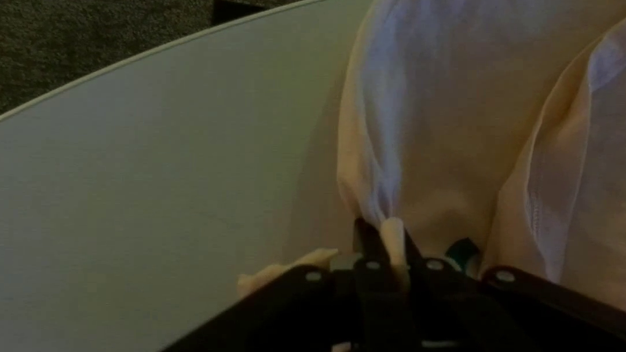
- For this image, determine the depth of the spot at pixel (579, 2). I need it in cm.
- I'd estimate 21.2 cm.
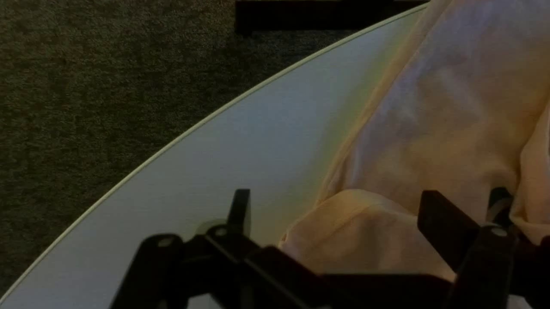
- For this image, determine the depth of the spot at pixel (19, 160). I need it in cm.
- I'd estimate 85.3 cm.
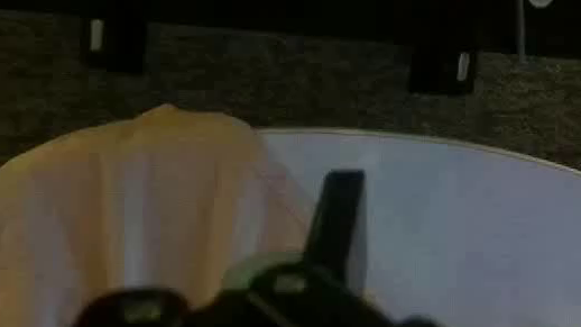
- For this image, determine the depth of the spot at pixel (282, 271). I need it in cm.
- I'd estimate 12.0 cm.
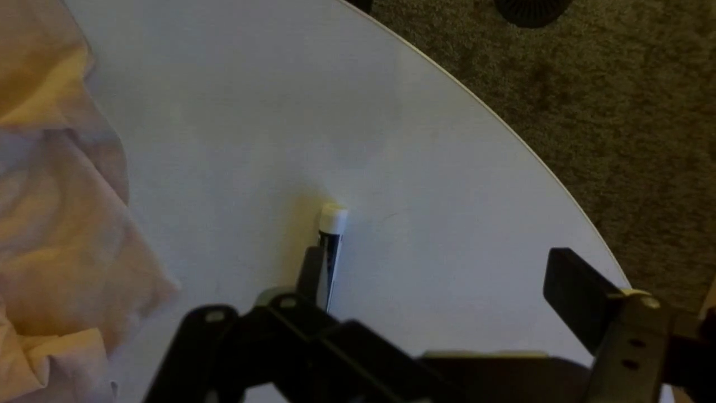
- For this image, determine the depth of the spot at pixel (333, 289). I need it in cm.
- I'd estimate 32.3 cm.
